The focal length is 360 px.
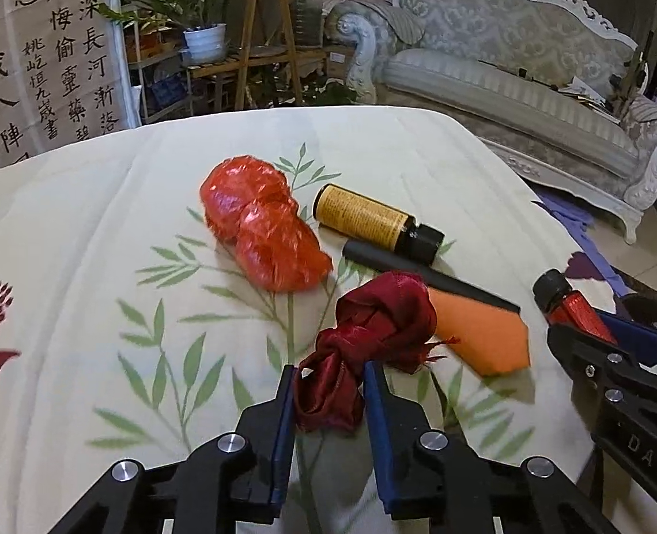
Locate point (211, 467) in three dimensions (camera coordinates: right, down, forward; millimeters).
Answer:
(-25, 42, 63)

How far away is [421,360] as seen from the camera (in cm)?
13.2

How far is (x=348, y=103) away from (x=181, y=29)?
80.5 centimetres

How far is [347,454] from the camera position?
0.375ft

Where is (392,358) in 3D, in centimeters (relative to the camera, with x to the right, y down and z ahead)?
(2.3, 3.3, 12.2)

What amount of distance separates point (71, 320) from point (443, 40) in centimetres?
220.6

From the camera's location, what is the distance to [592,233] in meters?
1.304

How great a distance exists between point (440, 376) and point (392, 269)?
0.194 feet

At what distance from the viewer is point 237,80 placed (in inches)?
48.83

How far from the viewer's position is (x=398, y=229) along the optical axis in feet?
0.574

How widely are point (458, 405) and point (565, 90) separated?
1.954 m

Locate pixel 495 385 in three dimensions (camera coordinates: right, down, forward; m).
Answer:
(0.072, 0.050, 0.135)

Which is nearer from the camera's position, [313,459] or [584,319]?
[313,459]

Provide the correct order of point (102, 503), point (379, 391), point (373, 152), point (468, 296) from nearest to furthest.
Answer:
point (102, 503) → point (379, 391) → point (468, 296) → point (373, 152)

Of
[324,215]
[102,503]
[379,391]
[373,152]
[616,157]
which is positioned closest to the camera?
[102,503]

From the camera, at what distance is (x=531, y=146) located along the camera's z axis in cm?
134.1

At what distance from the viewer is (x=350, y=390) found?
11.1 centimetres

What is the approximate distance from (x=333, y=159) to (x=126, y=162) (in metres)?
0.177

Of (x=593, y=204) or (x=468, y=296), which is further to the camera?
(x=593, y=204)

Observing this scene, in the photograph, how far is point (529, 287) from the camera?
0.579 ft

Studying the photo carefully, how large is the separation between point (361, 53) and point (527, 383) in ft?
5.527

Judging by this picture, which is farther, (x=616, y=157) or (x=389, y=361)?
(x=616, y=157)

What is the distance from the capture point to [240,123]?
0.311 meters
